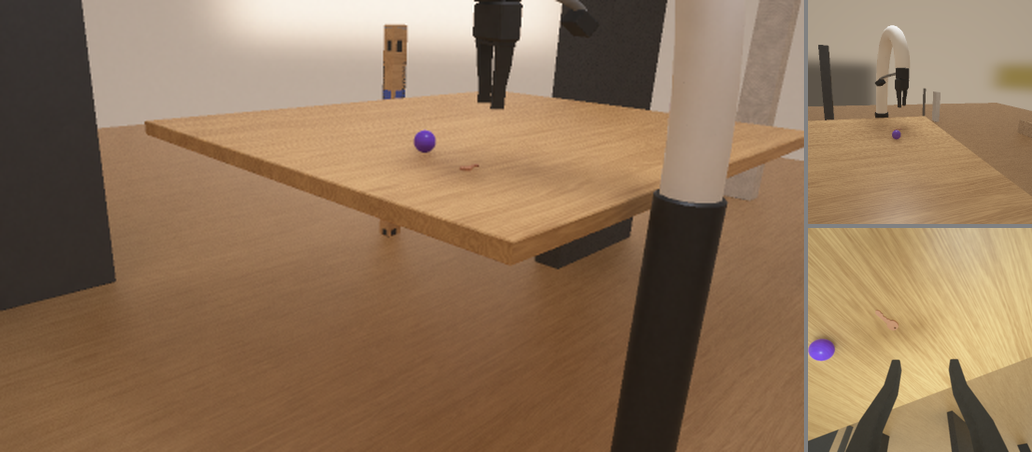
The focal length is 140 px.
<question>What's the straight distance from the key at (887, 321) over to the ball at (821, 349)?</question>
<answer>About 12.3 centimetres.</answer>
<question>What is the distance between the camera and the ball at (821, 349)?</question>
<answer>About 24.8 centimetres.</answer>
<question>I want to know how far the key at (887, 321) is from the camera.</question>
<answer>About 24.5 centimetres.</answer>
